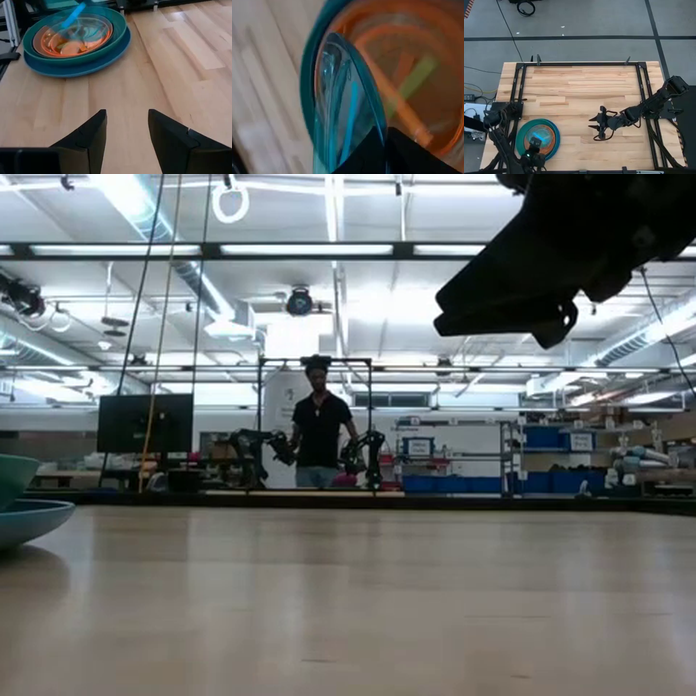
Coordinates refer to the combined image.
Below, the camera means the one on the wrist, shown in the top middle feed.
**Question:** Guess how far the surface at [262, 101] is from the lens. Give it in inches.
**Answer:** 14.2 inches

**Question:** Judge whether the surface at [258, 125] lies more than 8 inches away from the camera.
**Answer:** Yep

**Question:** How far away from the viewer does the surface at [288, 113] sit in inches?
**Answer:** 12.7 inches

